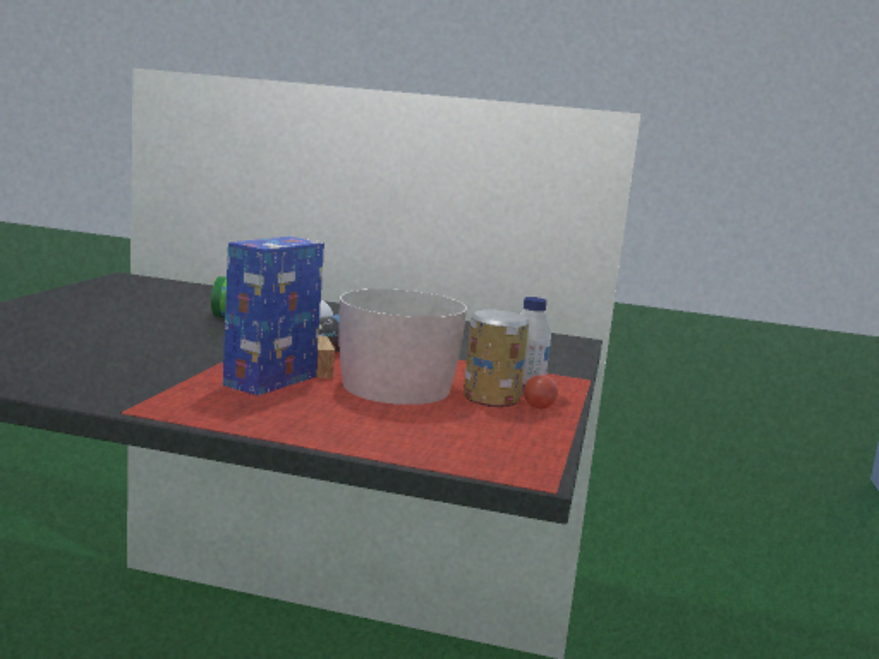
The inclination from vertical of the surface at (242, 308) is 0 deg.
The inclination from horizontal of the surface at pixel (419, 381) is 81 deg.
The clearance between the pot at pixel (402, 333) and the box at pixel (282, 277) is 2.7 cm.
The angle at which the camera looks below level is 13 deg.
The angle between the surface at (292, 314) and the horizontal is 90 deg.
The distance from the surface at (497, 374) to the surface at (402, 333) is 13.3 cm.
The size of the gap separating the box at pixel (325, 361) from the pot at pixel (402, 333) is 0.9 cm.
